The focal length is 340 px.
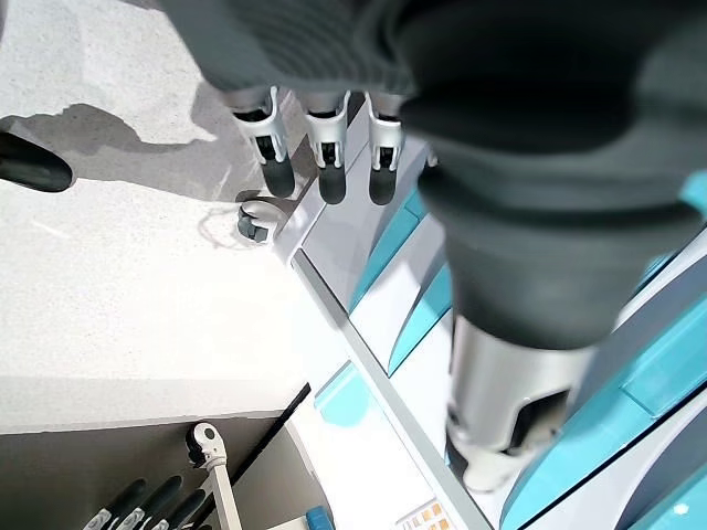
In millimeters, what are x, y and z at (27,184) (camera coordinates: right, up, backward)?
(-504, 172, -542)

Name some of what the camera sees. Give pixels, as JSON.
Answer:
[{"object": "drawers", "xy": [443, 308]}]

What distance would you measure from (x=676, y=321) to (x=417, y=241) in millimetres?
255

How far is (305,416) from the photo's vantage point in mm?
1435

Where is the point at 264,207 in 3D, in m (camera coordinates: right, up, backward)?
(-0.172, 0.181, -0.707)

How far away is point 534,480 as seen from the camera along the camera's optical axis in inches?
11.97

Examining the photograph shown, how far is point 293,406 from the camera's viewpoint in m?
1.434

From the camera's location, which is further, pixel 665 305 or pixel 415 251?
pixel 415 251

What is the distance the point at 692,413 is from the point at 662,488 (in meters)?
0.058

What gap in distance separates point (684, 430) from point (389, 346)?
0.902 feet

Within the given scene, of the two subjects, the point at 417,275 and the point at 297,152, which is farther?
the point at 297,152

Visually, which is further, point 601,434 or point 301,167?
point 301,167

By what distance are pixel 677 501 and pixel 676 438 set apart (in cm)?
4.2

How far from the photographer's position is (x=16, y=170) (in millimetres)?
519

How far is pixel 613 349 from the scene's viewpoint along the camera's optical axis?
0.919ft

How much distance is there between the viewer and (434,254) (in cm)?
41.3

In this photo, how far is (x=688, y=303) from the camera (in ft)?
0.831

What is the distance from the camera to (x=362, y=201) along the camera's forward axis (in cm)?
53.4
